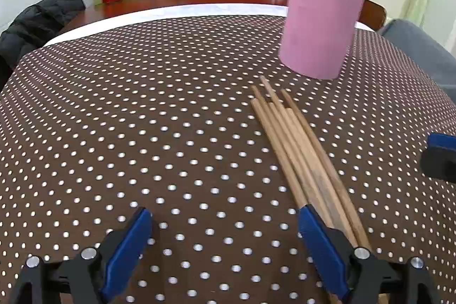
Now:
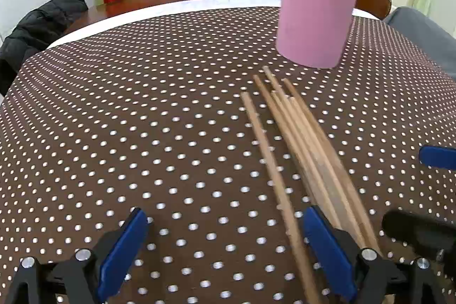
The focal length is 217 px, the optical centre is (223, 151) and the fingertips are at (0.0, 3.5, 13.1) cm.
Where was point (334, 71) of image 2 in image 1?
[335, 83]
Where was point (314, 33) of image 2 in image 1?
[319, 45]
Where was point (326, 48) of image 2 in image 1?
[329, 60]
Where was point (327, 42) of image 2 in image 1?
[331, 54]
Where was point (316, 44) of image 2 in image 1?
[320, 56]
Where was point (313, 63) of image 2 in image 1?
[316, 74]
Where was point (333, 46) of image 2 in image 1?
[336, 58]
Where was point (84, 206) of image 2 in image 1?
[82, 202]
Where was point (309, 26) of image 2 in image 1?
[315, 39]
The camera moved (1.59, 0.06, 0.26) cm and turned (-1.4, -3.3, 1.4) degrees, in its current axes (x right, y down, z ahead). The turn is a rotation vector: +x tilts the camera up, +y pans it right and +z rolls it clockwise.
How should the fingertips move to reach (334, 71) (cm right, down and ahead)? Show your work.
Match in image 1: (335, 83)
Lens distortion: too large to triangulate
Estimated depth: about 20.5 cm
Right of the camera: about 12.3 cm
Down from the camera: about -8.7 cm
Offset = (right, down, depth) - fingertips = (12.3, -8.7, 20.5) - (0.0, 3.5, 13.1) = (12.3, -12.2, 7.4) cm
Is that point where the fingertips would close? no
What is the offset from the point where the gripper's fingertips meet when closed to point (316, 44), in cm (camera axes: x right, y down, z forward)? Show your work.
Match in image 1: (320, 56)
Lens distortion: noticeable, but triangulation still works here
Corrected for the turn = (320, 56) rotated by (1.4, 3.3, -1.4) degrees = (334, 44)
Shift in x = 334 - 316 = 18 px
Pixels from centre = 334 - 223 = 111 px
Depth = (focal length * move right - pixels from centre * move ahead) / shift = (217 * 1.59 - 111 * 0.26) / 18 = (345.03 - 28.86) / 18 = 316.17 / 18 = 17.6 cm
Right of the camera: about 8.9 cm
Down from the camera: about -10.2 cm
Offset = (right, down, depth) - fingertips = (8.9, -10.2, 17.6) - (0.0, 3.5, 13.1) = (8.9, -13.7, 4.5) cm
Is that point where the fingertips would close? no
